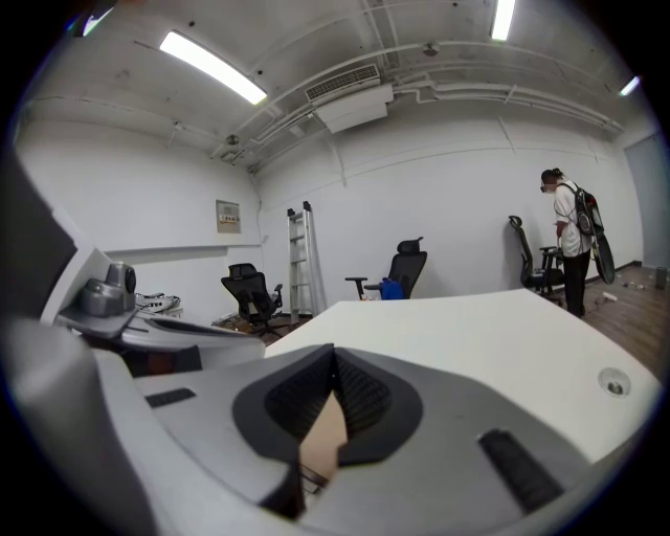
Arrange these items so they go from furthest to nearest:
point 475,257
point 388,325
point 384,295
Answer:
point 475,257 → point 384,295 → point 388,325

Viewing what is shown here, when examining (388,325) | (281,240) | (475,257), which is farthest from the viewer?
(281,240)

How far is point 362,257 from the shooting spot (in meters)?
2.243

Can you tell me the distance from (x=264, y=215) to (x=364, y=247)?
2070mm

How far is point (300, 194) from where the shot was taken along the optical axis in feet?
8.317

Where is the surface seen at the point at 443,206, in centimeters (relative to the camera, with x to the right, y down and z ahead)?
(143.2, -76.6, 173.5)

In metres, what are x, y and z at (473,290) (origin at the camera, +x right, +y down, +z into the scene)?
(1.845, 0.327, 1.653)

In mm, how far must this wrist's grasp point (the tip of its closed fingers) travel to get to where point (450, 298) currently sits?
599

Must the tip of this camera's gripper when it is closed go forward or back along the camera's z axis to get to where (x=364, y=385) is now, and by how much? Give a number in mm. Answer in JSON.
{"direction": "back", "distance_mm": 27}

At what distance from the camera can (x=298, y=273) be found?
8.451 ft

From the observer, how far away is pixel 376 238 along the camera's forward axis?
2136mm

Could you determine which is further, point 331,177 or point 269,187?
point 269,187

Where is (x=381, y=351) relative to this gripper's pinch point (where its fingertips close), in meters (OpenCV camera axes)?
(0.116, 0.140, 0.215)

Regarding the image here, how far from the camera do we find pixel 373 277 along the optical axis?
221.3 centimetres

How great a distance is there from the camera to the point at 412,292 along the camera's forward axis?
2.003 m

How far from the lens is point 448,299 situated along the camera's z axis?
0.501 m

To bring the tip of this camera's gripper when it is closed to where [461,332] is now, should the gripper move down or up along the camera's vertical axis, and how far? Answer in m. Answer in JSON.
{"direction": "down", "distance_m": 0.108}

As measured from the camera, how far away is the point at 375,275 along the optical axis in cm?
219.5

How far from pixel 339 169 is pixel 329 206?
0.619 m

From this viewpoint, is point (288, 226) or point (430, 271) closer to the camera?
point (430, 271)

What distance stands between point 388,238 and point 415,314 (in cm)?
176.4

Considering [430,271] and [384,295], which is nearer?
[384,295]

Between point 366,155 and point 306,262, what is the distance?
1.901m

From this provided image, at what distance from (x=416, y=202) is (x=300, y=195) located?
1.818 meters

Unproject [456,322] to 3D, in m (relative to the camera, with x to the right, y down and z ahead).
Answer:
(0.334, 0.155, 0.347)

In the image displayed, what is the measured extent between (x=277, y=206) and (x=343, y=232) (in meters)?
1.400

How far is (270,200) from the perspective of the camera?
280.9 cm
